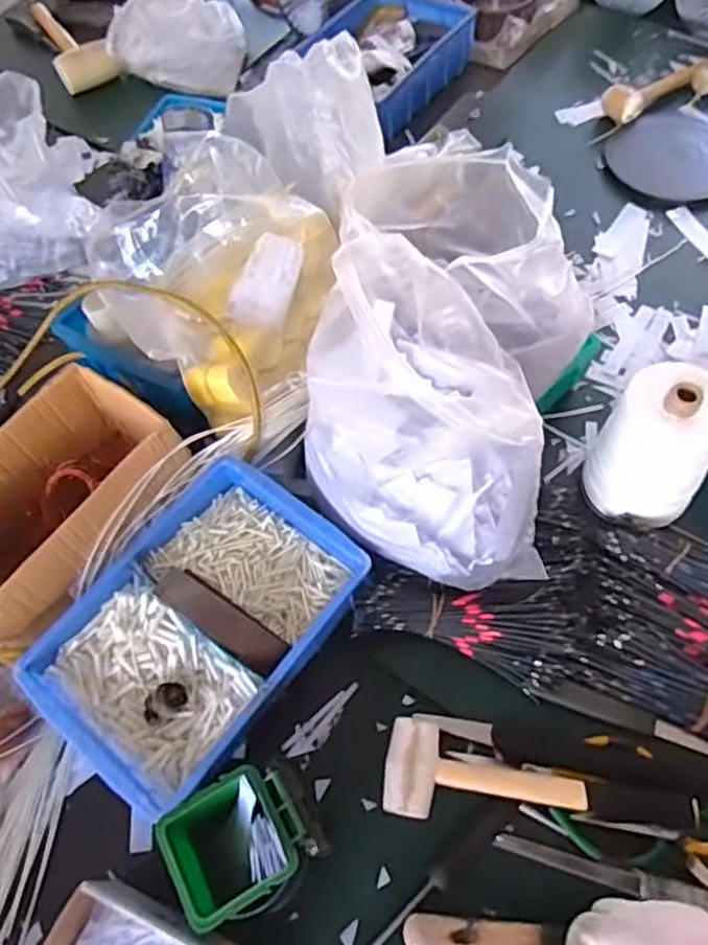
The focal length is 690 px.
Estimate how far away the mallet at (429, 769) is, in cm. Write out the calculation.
Opposite edges: (382, 784), (585, 784)
Actual size ≈ 17.6 cm
Size in the image = 585 − 382 = 203 px
Distance = focal length × actual size ÷ size in the image = 690 × 17.6 ÷ 203 = 59.8 cm
